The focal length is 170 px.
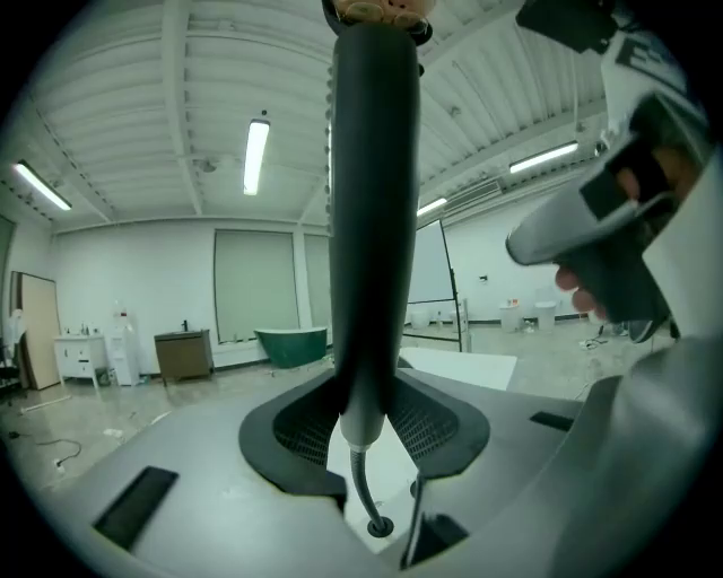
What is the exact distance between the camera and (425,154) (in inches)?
112.32

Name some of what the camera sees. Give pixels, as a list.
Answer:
- thin hose (362, 497)
